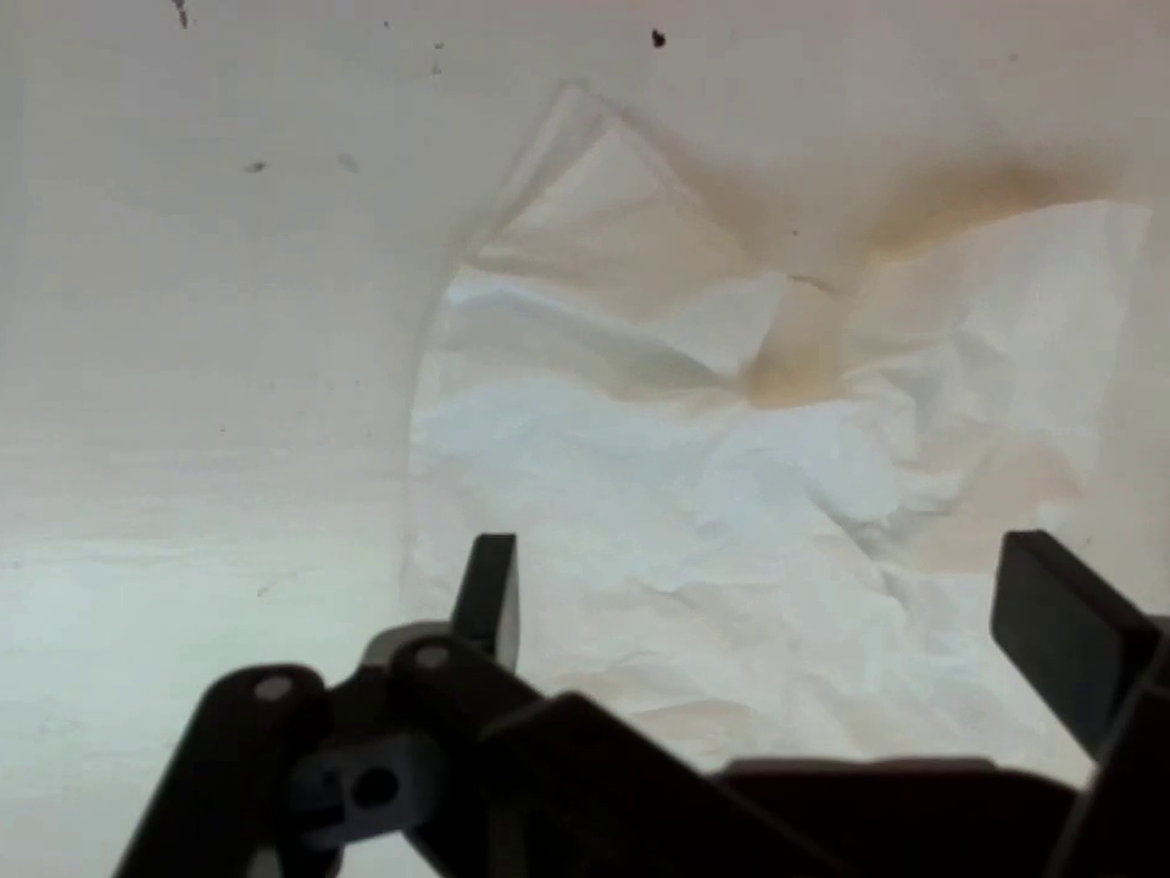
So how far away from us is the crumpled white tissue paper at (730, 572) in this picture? Roughly 26.5 centimetres.
